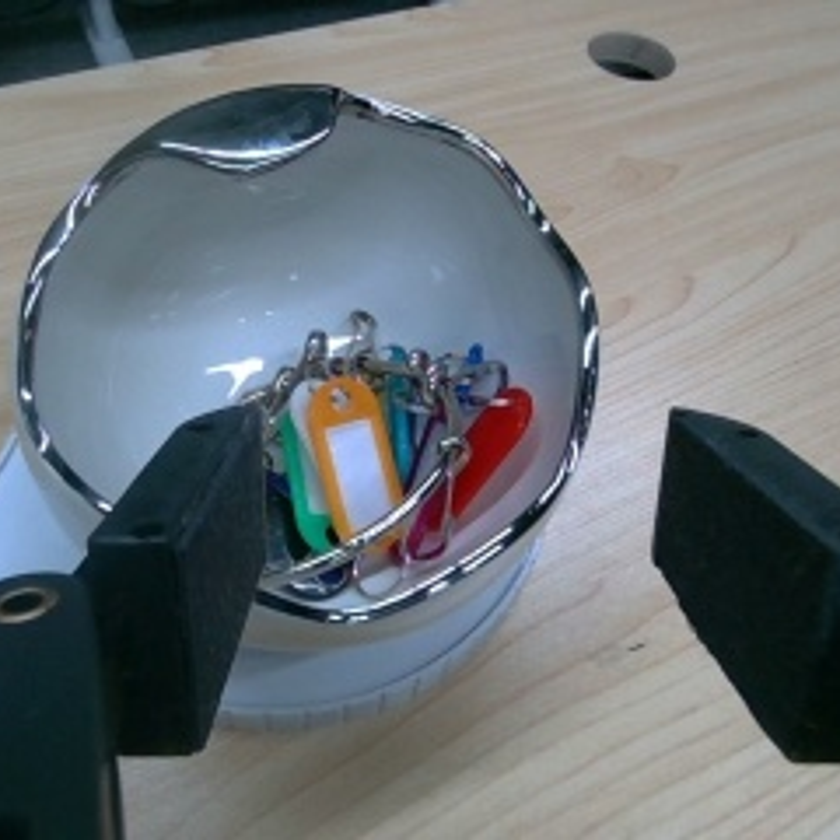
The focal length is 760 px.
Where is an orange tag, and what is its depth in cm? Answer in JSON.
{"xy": [344, 414], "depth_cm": 20.1}
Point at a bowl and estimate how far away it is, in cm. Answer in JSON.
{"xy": [302, 215], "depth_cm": 21.6}
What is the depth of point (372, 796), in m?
0.197
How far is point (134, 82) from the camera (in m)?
0.366
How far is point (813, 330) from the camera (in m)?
0.307
